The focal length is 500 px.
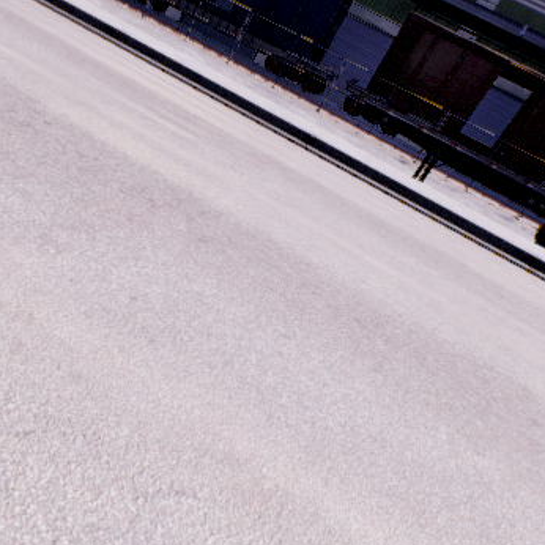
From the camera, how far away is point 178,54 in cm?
1284

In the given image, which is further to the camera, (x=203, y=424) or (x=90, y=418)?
(x=203, y=424)

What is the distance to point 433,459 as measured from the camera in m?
2.74

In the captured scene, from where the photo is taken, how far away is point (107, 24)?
36.0 feet

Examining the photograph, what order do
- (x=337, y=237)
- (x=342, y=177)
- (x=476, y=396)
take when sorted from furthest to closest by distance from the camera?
(x=342, y=177), (x=337, y=237), (x=476, y=396)

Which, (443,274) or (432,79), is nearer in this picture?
(443,274)

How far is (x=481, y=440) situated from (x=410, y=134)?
12.8 meters

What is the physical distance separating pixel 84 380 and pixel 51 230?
1.17 meters

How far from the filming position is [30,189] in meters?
2.97

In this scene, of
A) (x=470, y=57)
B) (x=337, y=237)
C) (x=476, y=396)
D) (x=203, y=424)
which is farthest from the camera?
(x=470, y=57)

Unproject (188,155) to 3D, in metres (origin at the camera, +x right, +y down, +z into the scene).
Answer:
(-0.98, -1.32, 5.61)

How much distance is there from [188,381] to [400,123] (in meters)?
13.9

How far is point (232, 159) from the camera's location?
6.49 metres

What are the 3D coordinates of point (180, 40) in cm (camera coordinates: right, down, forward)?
(-386, -946, 2024)

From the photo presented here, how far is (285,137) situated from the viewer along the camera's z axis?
10.6 metres

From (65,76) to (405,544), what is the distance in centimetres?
611

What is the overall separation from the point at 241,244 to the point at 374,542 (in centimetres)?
246

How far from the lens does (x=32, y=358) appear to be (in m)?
1.82

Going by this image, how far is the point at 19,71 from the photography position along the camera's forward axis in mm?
5161

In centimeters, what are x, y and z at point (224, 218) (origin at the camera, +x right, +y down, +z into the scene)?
(-44, -47, 436)

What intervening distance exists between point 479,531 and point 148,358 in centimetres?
167

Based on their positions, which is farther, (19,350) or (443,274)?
(443,274)

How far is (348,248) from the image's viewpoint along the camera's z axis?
18.2ft
